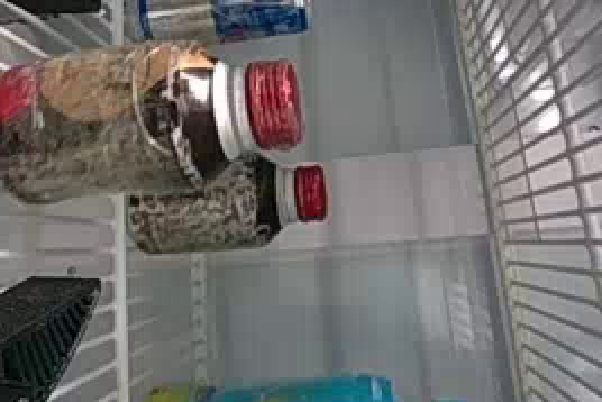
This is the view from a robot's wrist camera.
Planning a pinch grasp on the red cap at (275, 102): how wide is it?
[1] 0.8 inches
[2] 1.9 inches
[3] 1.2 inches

1

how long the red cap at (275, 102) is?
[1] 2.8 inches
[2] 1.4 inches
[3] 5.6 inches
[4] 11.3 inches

2

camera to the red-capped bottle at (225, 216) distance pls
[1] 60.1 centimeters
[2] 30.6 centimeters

2

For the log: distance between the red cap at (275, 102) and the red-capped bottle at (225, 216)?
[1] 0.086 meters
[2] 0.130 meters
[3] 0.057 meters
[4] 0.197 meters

2

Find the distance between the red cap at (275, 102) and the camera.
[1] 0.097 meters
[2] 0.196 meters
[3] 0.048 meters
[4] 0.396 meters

2

